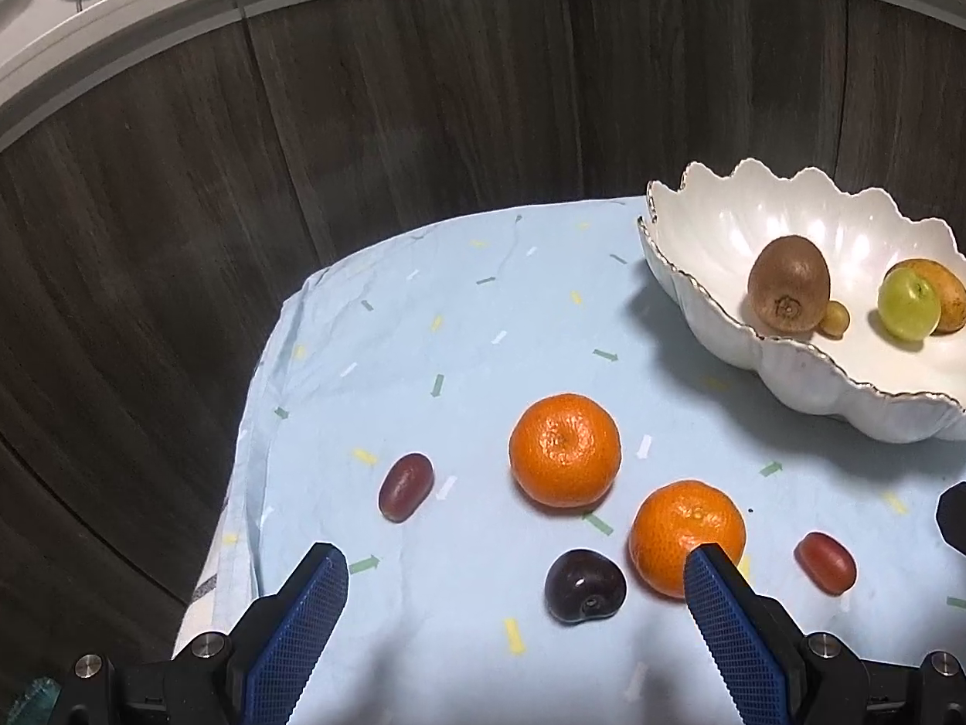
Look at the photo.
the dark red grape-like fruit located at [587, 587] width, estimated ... 3.0cm
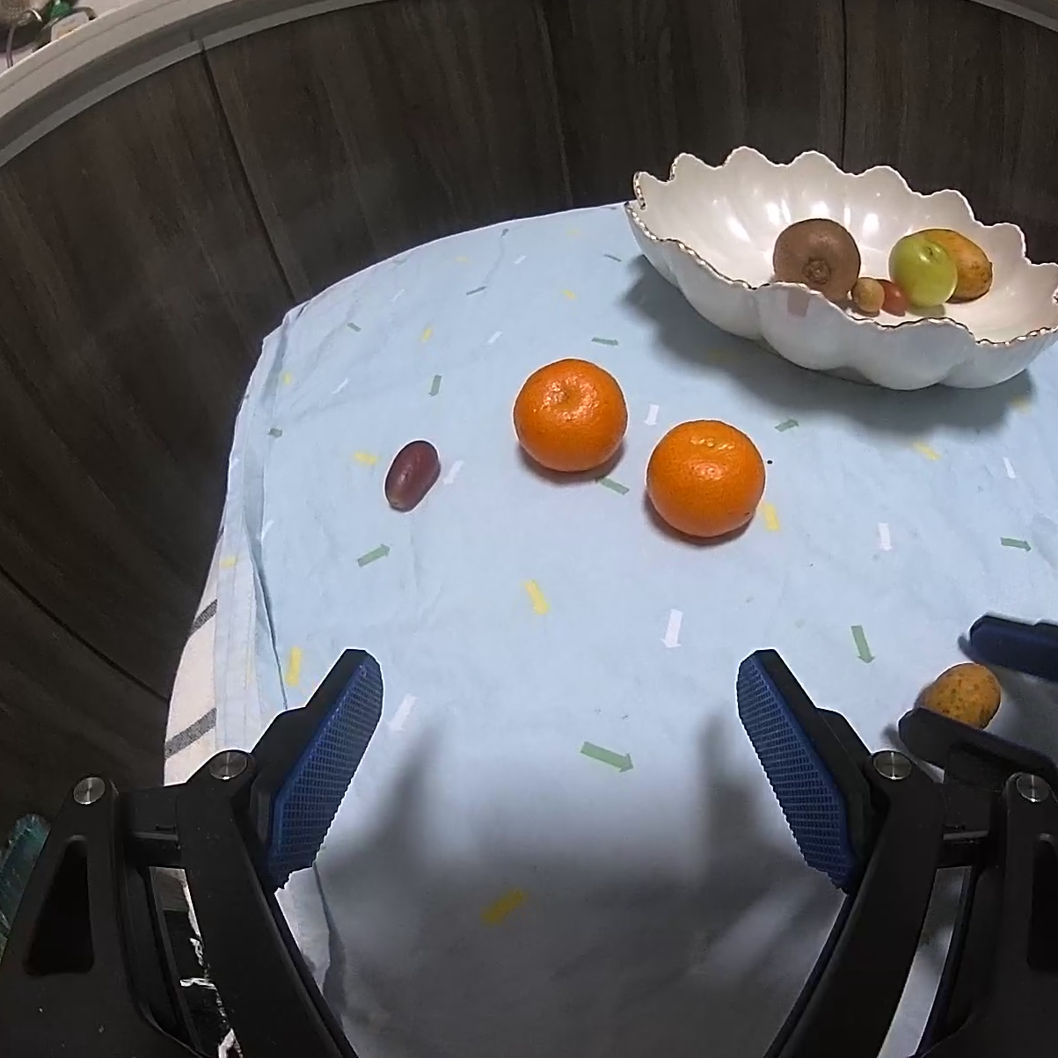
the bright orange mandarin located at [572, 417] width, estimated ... 4.6cm
